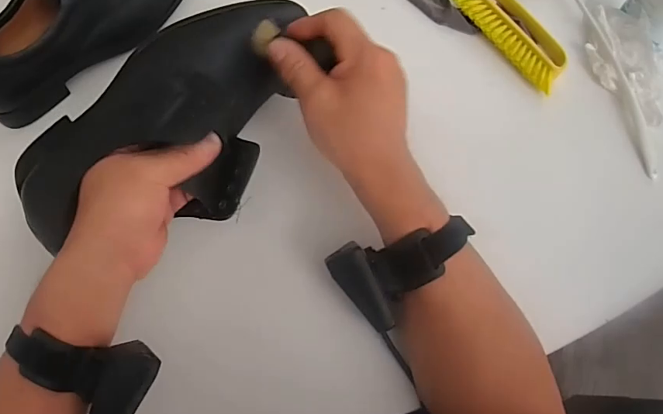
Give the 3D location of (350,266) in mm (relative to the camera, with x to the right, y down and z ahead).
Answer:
(14, 43, 348)

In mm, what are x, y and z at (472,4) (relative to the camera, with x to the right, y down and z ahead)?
(167, -210, 470)

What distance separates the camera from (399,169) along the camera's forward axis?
1.057 ft

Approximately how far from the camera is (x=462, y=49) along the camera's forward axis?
46.4 centimetres

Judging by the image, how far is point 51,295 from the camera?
26.3 cm

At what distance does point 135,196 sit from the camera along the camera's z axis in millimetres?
281

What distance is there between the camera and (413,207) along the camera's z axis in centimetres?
32.3

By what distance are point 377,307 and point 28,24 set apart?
39.2 centimetres

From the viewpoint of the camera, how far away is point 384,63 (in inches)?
12.33

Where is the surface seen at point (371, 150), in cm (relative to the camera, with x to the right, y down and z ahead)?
(2.7, -3.7, 31.5)

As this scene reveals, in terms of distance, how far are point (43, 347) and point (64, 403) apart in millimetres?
45

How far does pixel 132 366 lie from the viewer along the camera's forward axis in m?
0.281

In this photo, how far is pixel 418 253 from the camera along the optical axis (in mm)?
322

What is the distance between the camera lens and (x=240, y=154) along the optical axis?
37.3 cm
